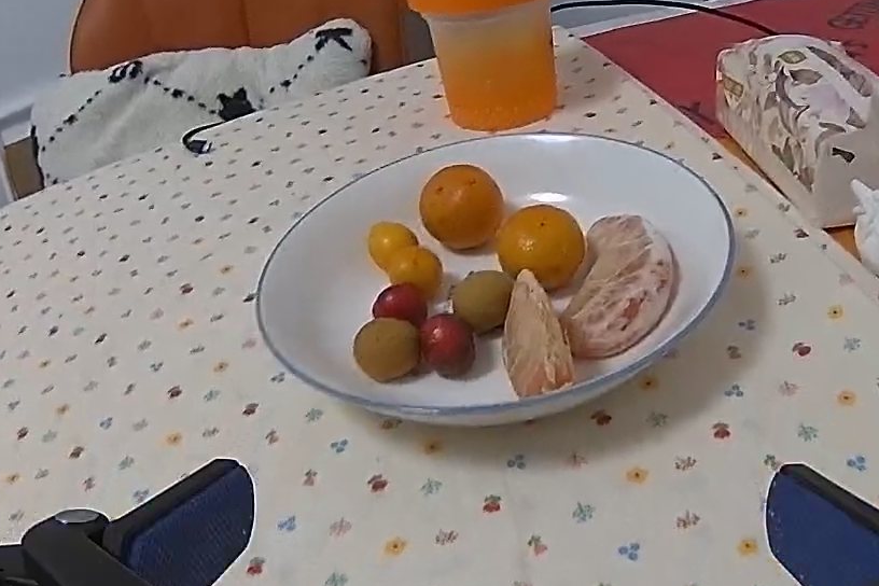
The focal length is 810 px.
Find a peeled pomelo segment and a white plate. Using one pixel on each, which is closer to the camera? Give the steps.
Peeled pomelo segment: at (623, 295), depth ~ 32.0 cm
White plate: at (318, 290), depth ~ 36.5 cm
Comparison: 32.0 < 36.5
Closer: peeled pomelo segment
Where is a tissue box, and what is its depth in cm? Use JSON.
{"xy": [808, 110], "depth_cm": 37.0}
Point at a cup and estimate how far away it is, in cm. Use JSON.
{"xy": [485, 3], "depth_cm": 46.8}
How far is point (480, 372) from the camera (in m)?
0.327
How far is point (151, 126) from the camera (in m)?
0.892
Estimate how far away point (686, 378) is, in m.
0.313
